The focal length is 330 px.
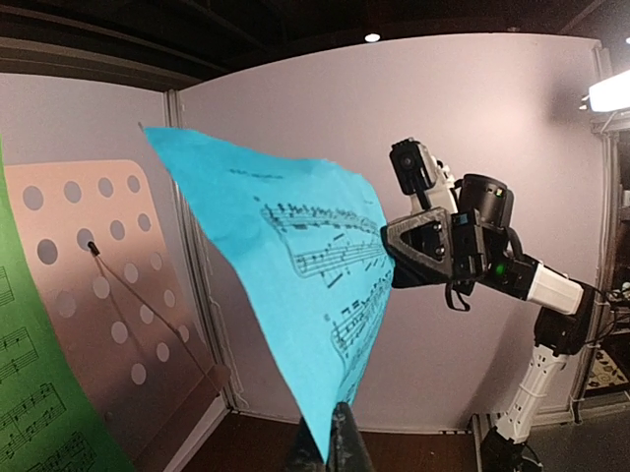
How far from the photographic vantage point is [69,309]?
0.200 m

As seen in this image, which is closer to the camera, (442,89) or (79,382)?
(79,382)

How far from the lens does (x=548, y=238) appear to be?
60.3cm

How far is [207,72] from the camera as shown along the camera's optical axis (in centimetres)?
329.4

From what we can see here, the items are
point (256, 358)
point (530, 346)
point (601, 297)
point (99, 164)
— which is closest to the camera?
point (99, 164)

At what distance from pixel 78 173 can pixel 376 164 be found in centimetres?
56.1

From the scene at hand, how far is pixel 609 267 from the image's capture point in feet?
1.795

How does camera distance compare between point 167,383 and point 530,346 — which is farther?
point 530,346

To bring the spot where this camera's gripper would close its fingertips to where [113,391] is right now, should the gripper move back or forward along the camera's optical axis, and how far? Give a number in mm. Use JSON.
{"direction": "forward", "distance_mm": 126}

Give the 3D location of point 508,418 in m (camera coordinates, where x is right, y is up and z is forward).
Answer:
(0.355, -0.332, 0.511)

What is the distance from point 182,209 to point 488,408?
969mm

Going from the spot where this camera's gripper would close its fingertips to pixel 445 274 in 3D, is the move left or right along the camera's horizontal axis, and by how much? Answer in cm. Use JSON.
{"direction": "right", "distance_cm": 10.0}

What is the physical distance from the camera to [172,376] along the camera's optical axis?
0.298 metres

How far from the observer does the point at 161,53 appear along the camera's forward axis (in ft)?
8.565

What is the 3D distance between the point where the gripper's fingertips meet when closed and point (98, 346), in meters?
0.226

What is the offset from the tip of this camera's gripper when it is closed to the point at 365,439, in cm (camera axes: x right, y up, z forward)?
(10.7, -44.4, 65.8)

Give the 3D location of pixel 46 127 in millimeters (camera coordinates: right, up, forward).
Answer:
(-498, 213, 427)

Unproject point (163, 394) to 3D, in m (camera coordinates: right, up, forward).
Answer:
(-0.156, -0.145, 0.276)

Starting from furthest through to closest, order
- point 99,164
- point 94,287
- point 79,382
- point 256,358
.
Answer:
point 256,358 → point 99,164 → point 94,287 → point 79,382

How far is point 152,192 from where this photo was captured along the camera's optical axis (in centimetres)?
71.8

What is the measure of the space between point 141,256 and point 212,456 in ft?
2.274

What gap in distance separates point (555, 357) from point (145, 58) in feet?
11.980

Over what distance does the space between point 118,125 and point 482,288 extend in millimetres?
883

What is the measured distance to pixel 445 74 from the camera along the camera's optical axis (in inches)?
23.05

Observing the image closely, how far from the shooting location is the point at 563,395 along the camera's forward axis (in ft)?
2.185

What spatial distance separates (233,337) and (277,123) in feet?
1.948
